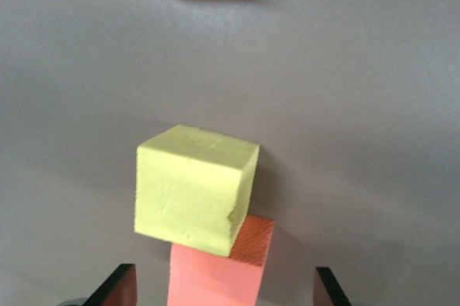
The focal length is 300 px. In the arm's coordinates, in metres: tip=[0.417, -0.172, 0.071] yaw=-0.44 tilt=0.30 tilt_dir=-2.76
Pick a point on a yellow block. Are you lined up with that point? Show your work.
Yellow block: pixel (194, 190)
Spot straight below the gripper: (239, 249)
Error right in the image: about -0.023 m
Error up in the image: about 0.044 m
Image right, in the arm's axes = (cos(yaw), sin(yaw)) = (cos(-0.44), sin(-0.44)) = (0.905, -0.426)
Image up, in the arm's axes = (-sin(yaw), cos(yaw)) = (0.426, 0.905)
Move = error right * image right + error up * image up = -0.023 * (0.905, -0.426) + 0.044 * (0.426, 0.905) = (-0.002, 0.050) m
New position = tip + move = (0.417, -0.172) + (-0.002, 0.050) = (0.415, -0.122) m
Distance to move = sqrt((-0.002)^2 + 0.050^2) = 0.050 m
Lined up (within 0.02 m)? 0.050 >= 0.02, so no
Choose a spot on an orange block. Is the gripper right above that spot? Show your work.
Orange block: pixel (219, 279)
Spot straight below the gripper: (239, 249)
Error right in the image: about -0.012 m
Error up in the image: about -0.018 m
Image right, in the arm's axes = (cos(yaw), sin(yaw)) = (cos(-0.44), sin(-0.44)) = (0.905, -0.426)
Image up, in the arm's axes = (-sin(yaw), cos(yaw)) = (0.426, 0.905)
Move = error right * image right + error up * image up = -0.012 * (0.905, -0.426) + (-0.018) * (0.426, 0.905) = (-0.019, -0.011) m
New position = tip + move = (0.417, -0.172) + (-0.019, -0.011) = (0.398, -0.183) m
Distance to move = sqrt((-0.019)^2 + (-0.011)^2) = 0.022 m
Lined up (within 0.02 m)? 0.022 >= 0.02, so no
